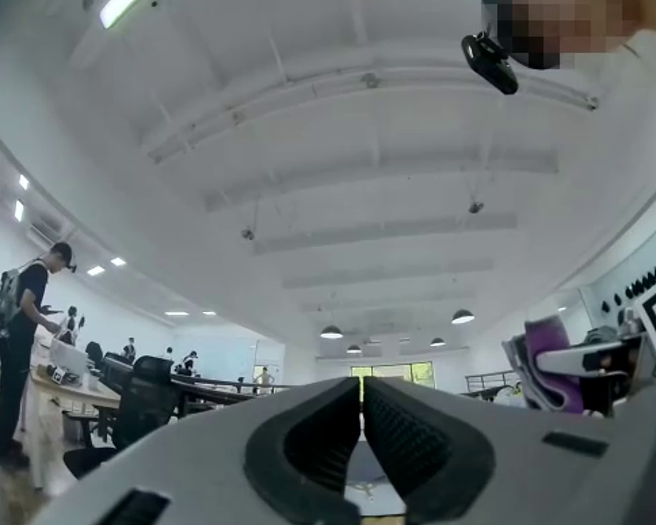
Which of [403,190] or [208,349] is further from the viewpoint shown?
[208,349]

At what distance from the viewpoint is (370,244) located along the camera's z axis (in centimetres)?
396.1

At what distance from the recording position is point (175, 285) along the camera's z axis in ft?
9.421

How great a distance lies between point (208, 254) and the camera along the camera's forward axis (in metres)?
3.496

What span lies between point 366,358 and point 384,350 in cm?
60.1

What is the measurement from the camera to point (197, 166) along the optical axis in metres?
2.589

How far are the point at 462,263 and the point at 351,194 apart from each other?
10.489 feet

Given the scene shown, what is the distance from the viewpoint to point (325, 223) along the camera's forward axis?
11.972 feet

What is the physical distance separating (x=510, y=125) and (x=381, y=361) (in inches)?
244.99

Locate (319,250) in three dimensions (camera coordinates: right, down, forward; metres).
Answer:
(-0.184, -0.252, 4.220)

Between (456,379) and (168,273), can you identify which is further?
(456,379)

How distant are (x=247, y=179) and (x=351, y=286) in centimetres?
340.7

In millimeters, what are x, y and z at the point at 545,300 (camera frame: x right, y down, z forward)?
(4186, 712, 2622)

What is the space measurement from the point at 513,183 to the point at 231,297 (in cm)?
547.6

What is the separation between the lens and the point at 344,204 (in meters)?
3.226

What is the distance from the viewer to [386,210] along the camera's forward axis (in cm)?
326.1

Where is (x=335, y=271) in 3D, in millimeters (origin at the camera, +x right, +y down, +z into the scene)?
(174, 227, 4872)

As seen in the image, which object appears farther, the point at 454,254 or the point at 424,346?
the point at 424,346

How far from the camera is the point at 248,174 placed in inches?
109.30

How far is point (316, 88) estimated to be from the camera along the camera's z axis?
1.642 metres

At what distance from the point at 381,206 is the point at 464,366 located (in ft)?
17.615

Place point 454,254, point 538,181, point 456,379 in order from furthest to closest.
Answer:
1. point 456,379
2. point 454,254
3. point 538,181

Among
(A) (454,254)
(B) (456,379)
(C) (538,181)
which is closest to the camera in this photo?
(C) (538,181)
